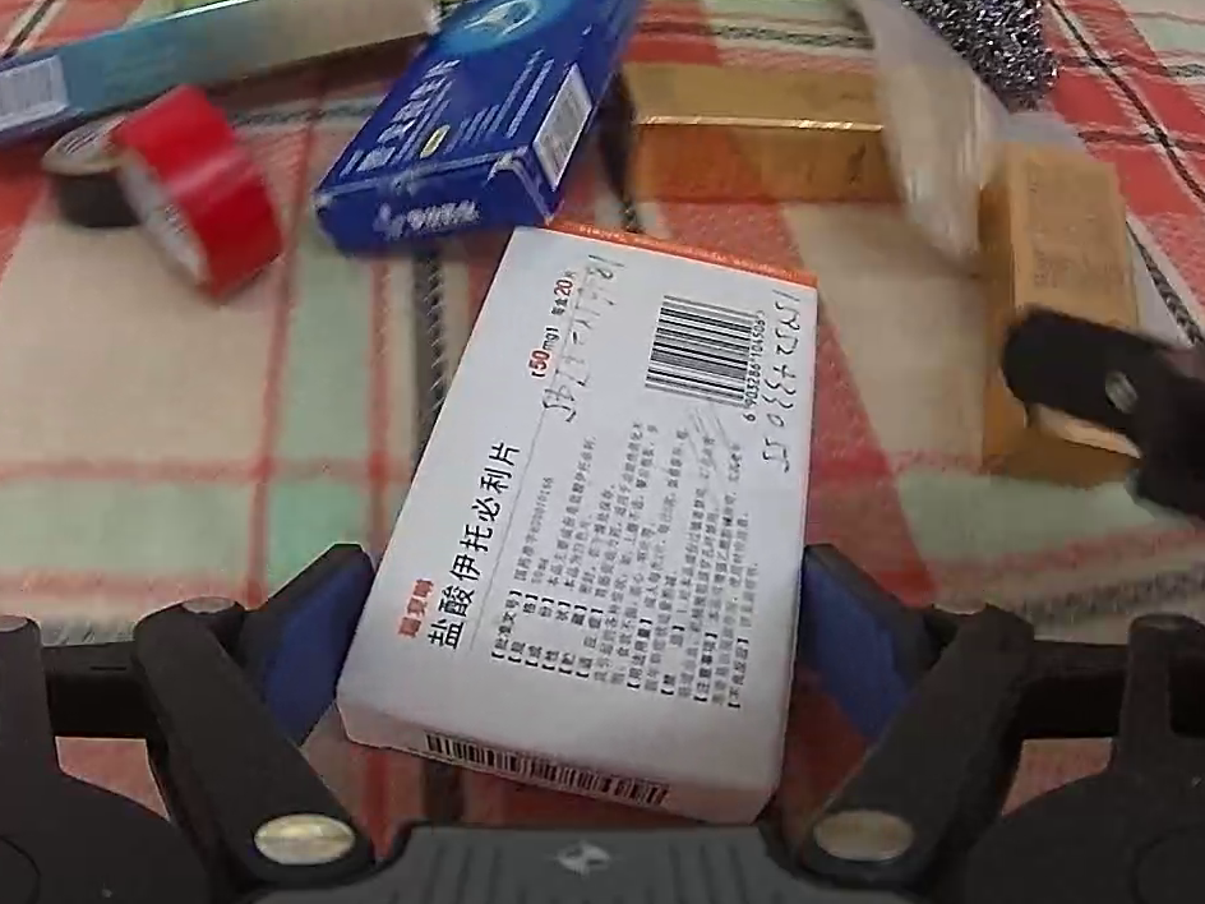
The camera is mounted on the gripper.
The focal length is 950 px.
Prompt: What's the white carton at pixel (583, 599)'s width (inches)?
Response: approximately 2.4 inches

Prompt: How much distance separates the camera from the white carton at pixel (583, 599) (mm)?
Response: approximately 134 millimeters

